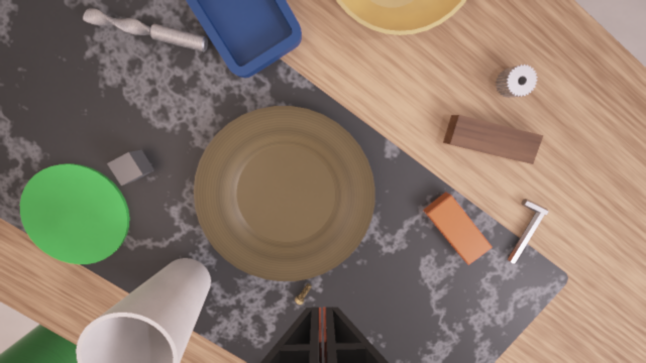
> I need to know which of the cup at (155, 306) and the cube at (130, 166) is farther from the camera.
the cube
> camera to the point at (91, 285) distance pls
(in inches)
approx. 13.1 inches
> Is the tray at (248, 31) nearer the camera than the bolt at (303, 294) is?
yes
> How far into the scene is the block at (457, 228), counting from the camera (inches)?
approx. 12.4 inches
> Compute the depth of the point at (456, 222) in camera coordinates. (in inches)
approx. 12.4 inches
